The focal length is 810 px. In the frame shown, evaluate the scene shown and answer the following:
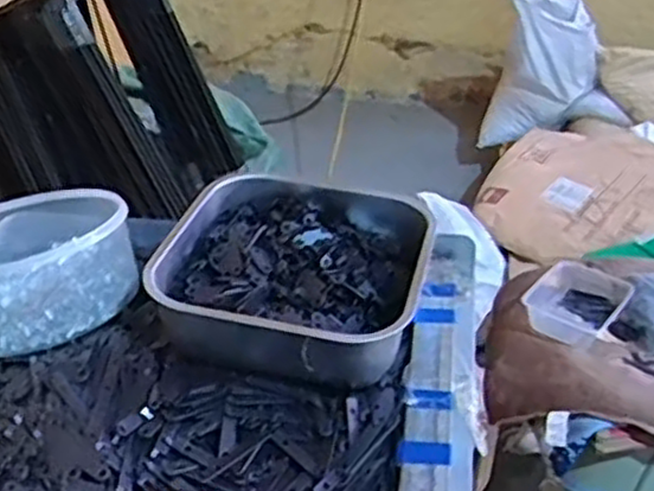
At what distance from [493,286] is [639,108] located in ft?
2.636

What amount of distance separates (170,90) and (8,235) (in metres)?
1.212

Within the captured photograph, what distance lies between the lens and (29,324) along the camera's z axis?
576 millimetres

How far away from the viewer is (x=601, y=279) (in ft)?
3.645

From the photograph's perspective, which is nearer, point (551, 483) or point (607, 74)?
point (551, 483)

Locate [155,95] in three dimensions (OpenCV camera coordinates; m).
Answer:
(-0.390, -0.342, 1.866)

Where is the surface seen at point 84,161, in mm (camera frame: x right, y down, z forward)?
(-491, -170, 1666)

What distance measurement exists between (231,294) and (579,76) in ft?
6.446

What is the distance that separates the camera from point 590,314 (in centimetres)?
106.1

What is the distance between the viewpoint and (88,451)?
47.5 centimetres

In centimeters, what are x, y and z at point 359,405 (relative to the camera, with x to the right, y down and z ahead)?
(2.1, 10.2, 51.9)

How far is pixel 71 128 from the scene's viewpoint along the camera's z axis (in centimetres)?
163.6

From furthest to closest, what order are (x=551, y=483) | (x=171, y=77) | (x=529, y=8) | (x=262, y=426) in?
1. (x=529, y=8)
2. (x=171, y=77)
3. (x=551, y=483)
4. (x=262, y=426)

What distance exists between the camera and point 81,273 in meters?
0.615

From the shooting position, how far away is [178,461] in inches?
18.91

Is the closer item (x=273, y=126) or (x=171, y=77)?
(x=171, y=77)

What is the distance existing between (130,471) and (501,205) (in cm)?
162.9

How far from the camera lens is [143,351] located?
1.810ft

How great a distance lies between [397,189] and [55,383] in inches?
98.46

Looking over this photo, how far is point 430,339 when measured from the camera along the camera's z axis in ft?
1.851

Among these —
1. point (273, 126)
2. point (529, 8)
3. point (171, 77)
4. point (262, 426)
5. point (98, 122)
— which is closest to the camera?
point (262, 426)

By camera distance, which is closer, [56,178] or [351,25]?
[56,178]

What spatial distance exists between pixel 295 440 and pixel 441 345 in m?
0.125
